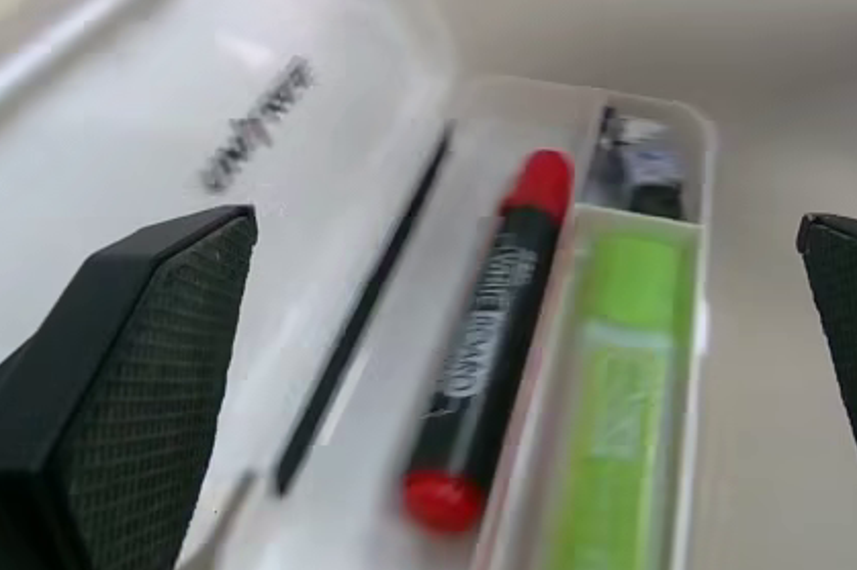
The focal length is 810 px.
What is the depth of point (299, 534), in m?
0.17
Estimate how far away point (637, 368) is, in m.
0.19
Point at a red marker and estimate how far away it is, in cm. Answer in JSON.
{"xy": [457, 450], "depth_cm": 17.6}
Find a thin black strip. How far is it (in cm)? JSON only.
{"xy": [305, 430], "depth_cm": 18.9}
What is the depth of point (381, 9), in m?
0.26
